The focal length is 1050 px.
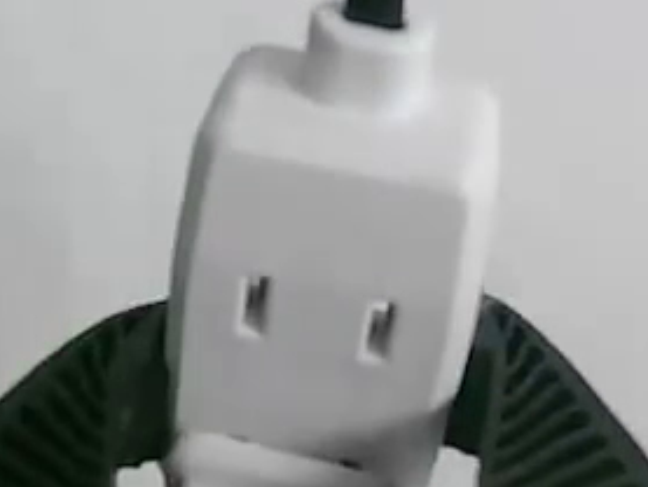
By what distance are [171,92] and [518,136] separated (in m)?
0.097

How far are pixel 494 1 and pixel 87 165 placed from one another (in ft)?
0.396

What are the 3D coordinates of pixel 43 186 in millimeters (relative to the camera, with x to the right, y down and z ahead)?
(-76, -16, 290)

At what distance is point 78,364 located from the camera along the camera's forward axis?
0.111 meters

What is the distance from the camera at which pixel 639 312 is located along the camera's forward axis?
30.3cm

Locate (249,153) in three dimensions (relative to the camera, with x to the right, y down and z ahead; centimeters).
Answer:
(-0.7, -0.9, 10.5)

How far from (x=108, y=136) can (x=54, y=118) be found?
1.5 centimetres

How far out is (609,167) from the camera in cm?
29.4

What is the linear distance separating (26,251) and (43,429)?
20.1 cm

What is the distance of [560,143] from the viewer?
0.961 ft

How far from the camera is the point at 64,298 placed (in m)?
0.298

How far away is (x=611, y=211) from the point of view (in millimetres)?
297

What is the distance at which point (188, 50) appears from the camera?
28.4 centimetres

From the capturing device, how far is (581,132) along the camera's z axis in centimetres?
29.2
